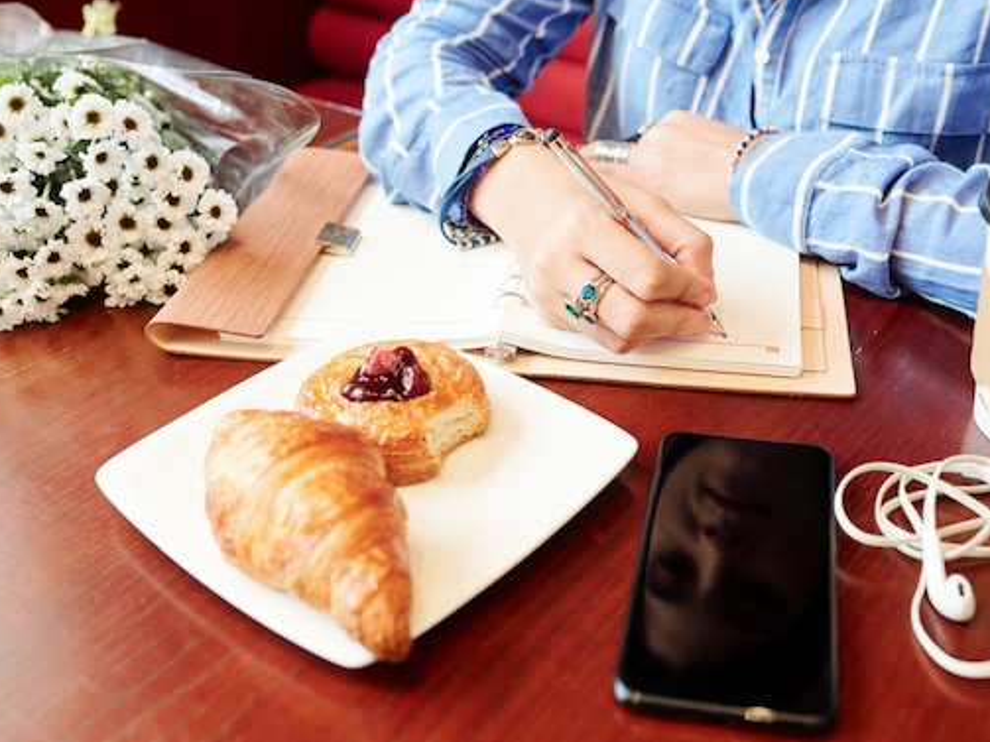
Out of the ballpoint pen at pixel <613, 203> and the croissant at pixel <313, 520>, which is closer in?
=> The croissant.
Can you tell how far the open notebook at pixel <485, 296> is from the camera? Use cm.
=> 78.3cm.
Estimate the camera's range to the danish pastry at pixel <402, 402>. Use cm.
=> 65.2cm.
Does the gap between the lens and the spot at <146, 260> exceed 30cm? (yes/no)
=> Yes.
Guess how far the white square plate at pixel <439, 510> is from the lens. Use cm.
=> 62.9cm.
